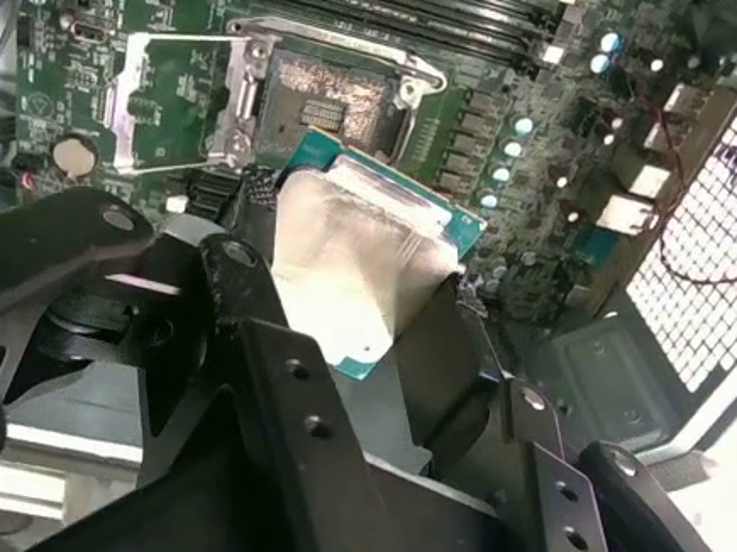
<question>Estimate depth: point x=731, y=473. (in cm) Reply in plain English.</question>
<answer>The camera is separated from point x=731, y=473 by 26.4 centimetres.</answer>
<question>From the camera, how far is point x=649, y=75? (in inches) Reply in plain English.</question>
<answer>From where the picture was taken, point x=649, y=75 is about 12.6 inches away.</answer>
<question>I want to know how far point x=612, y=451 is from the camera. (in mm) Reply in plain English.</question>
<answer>The z-distance from the camera to point x=612, y=451 is 115 millimetres.</answer>
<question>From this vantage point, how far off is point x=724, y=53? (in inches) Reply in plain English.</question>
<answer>The distance between the lens and point x=724, y=53 is 12.0 inches.</answer>
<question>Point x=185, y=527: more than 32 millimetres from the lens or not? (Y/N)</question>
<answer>Y</answer>
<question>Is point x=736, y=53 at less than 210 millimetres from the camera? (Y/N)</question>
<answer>N</answer>
